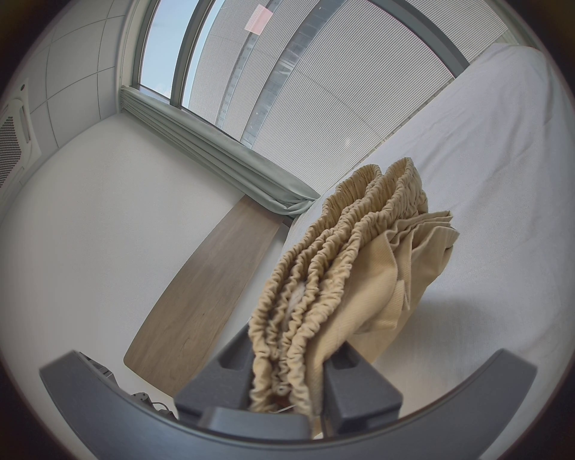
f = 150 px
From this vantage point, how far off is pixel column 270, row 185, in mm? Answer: 1156 millimeters
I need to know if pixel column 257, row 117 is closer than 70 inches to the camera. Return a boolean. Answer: true
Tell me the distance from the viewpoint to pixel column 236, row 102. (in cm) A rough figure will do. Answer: 92 centimeters
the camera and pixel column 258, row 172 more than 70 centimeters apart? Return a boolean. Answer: true
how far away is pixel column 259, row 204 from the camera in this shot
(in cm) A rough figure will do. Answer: 128 centimeters
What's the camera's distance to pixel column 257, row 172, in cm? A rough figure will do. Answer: 111 centimeters
